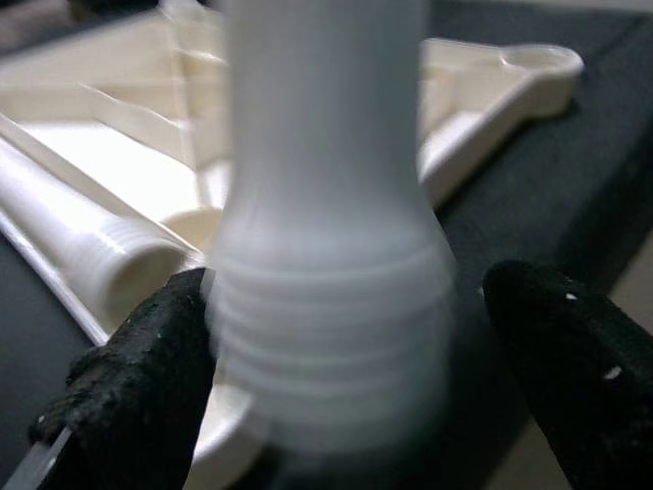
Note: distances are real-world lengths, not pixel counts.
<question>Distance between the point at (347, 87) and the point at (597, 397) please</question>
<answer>0.061 meters</answer>
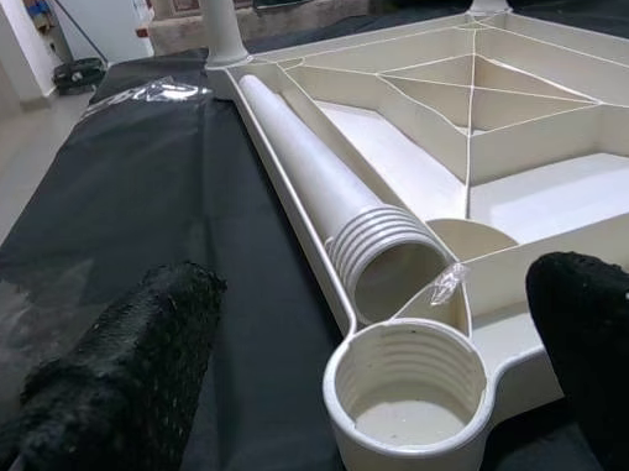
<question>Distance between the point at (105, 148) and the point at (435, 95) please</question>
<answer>0.304 meters</answer>
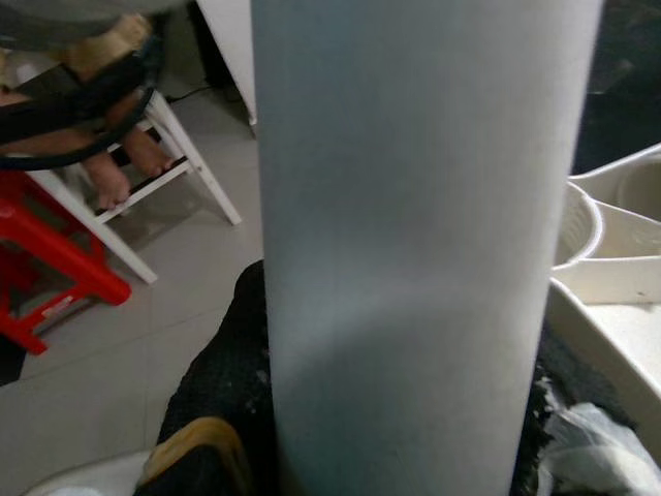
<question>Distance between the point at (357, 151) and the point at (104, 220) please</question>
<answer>1.122 meters</answer>
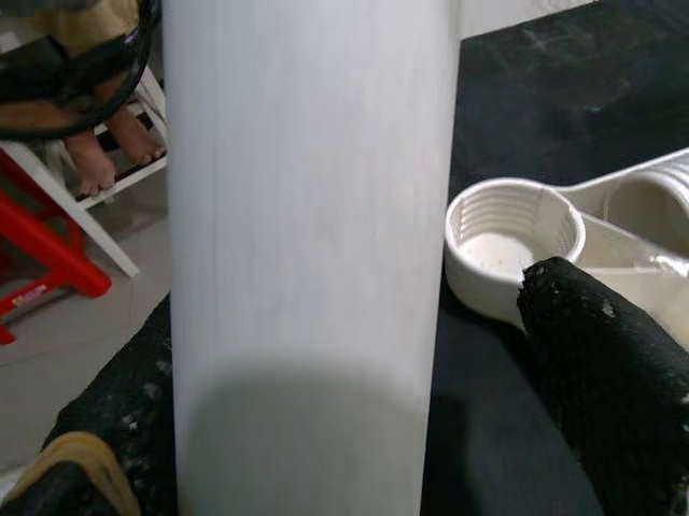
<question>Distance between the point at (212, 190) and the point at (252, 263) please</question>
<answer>0.011 meters</answer>
